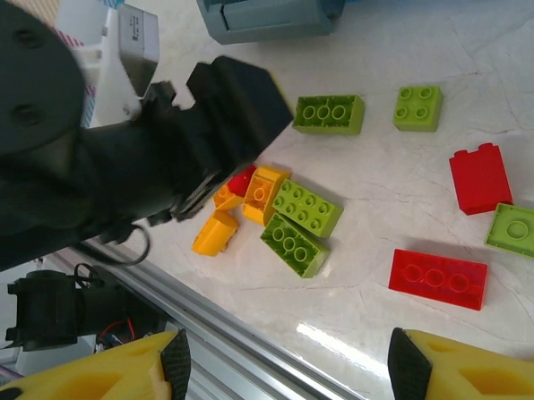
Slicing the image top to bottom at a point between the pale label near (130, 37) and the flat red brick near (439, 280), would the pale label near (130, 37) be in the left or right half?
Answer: left
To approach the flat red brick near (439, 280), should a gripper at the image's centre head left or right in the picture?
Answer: right
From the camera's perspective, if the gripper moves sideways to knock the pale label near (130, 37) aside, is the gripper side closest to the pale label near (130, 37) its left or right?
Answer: left
